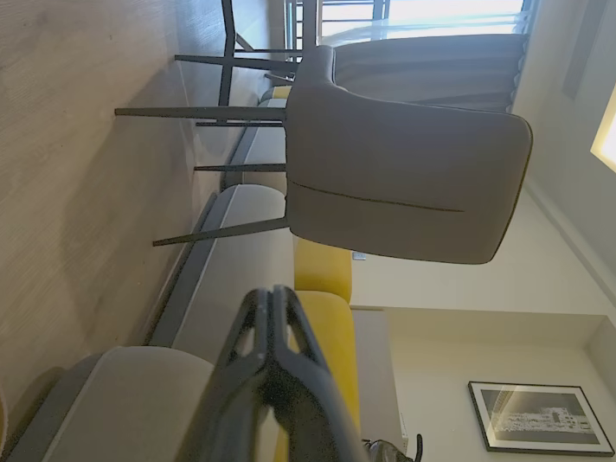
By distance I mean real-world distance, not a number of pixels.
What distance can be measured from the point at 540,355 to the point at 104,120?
2771 mm

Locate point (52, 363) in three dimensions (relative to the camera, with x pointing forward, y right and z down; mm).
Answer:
(735, -473, 245)

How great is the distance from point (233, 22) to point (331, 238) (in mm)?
979

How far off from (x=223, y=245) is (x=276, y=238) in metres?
0.200

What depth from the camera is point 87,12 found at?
847mm

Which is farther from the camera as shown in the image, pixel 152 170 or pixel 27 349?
pixel 152 170

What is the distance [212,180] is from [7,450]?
1333 millimetres

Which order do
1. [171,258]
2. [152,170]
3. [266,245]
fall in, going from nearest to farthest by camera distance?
[152,170]
[171,258]
[266,245]

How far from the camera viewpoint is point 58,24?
2.463ft

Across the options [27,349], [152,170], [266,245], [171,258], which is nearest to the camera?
[27,349]

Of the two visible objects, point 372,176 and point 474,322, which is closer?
point 372,176

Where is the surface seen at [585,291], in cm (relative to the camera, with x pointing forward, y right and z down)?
(269.2, 172.4, 38.1)

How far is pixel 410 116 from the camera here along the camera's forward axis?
932 mm

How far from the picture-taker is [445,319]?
8.830 feet

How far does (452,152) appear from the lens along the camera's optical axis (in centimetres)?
92.6

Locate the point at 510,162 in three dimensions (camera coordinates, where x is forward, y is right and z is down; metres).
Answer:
(0.898, 0.417, -0.142)

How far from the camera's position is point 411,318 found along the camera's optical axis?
107.57 inches

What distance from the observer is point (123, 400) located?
2.066 feet

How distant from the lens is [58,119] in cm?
75.6

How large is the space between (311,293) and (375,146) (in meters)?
1.405

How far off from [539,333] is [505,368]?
31.7cm

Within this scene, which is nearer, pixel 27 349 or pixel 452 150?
pixel 27 349

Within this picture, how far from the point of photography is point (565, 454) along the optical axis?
6.967 feet
